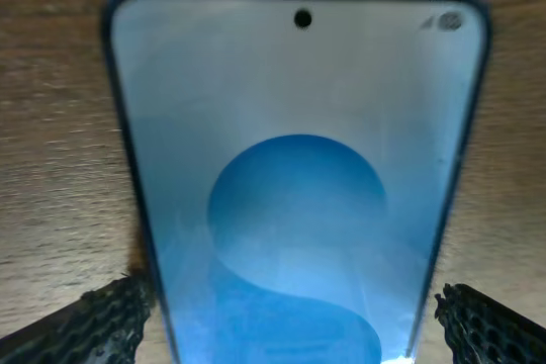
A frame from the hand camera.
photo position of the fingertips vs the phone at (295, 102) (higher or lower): lower
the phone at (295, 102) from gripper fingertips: 6cm
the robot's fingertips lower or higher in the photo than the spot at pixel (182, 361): higher
